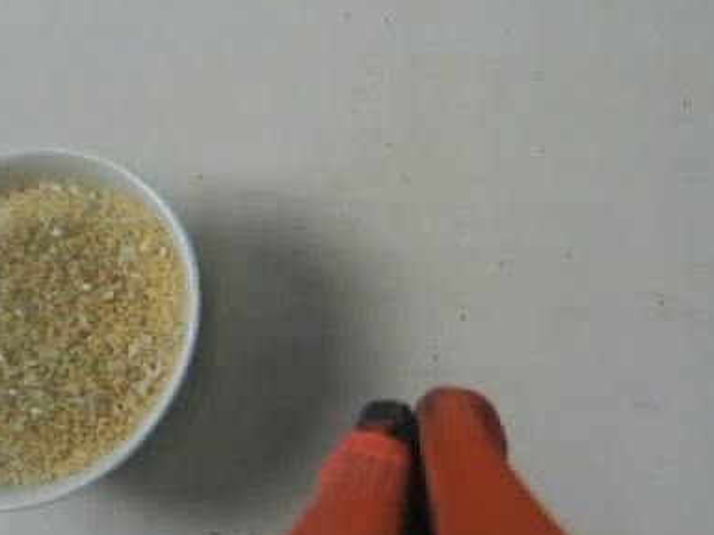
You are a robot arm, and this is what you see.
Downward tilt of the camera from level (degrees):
73
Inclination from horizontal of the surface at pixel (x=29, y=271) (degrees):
27
